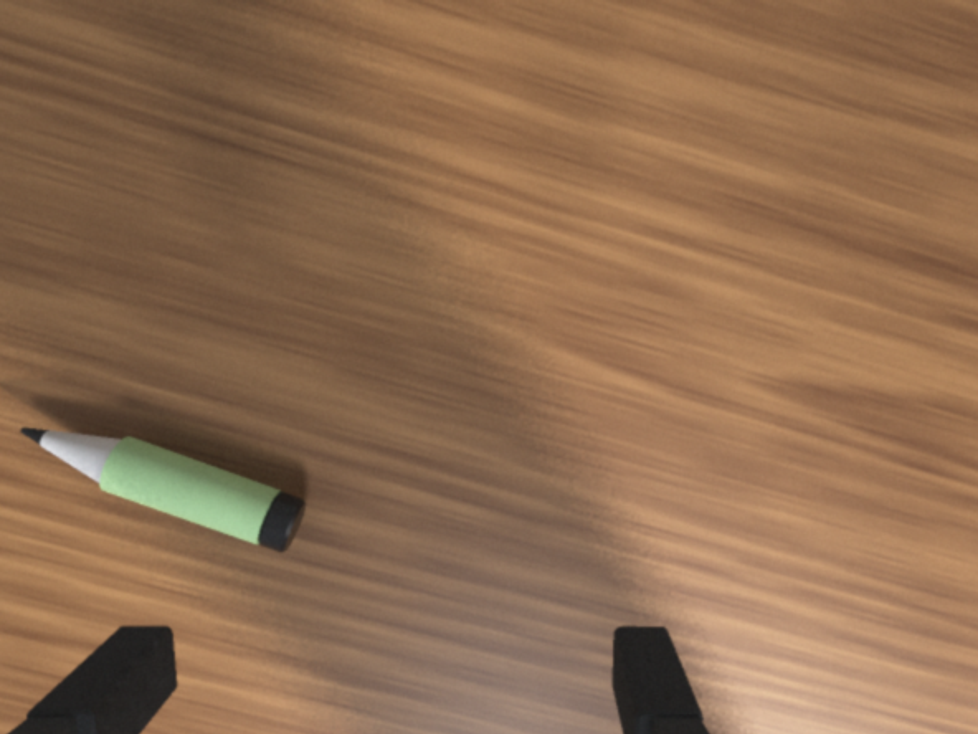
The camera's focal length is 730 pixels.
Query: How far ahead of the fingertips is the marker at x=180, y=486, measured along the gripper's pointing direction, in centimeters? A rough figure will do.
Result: 8 centimeters.
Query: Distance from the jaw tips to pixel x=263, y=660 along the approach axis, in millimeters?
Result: 99 millimeters.
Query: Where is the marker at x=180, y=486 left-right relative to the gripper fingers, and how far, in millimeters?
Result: Left 77 millimeters.
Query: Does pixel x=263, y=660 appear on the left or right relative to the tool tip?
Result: Left.
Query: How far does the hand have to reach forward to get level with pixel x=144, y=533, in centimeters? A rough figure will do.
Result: 10 centimeters.
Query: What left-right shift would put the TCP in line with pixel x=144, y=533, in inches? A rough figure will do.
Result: Left 4 inches.
